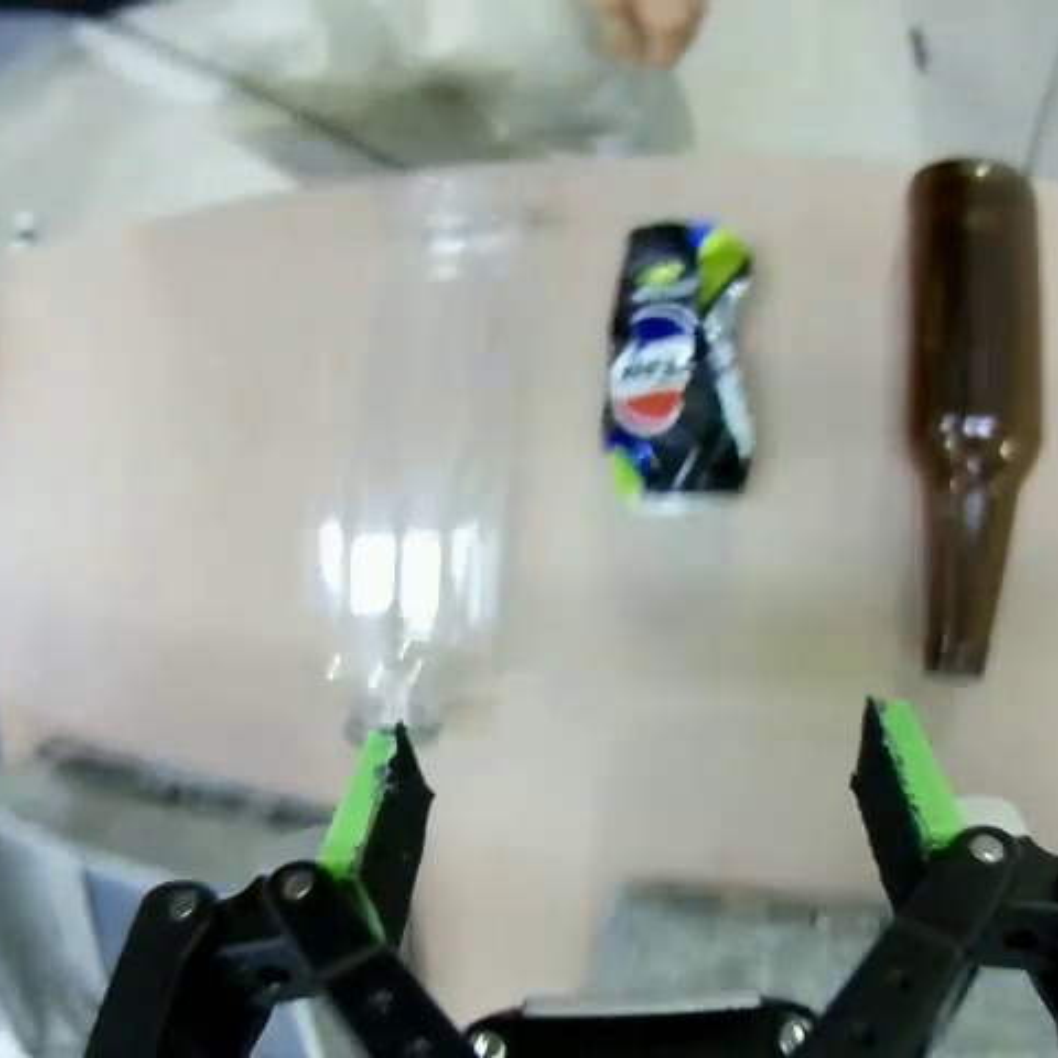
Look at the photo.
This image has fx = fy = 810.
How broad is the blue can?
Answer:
About 0.050 m
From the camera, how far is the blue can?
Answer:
About 0.283 m
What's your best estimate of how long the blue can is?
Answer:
About 0.106 m
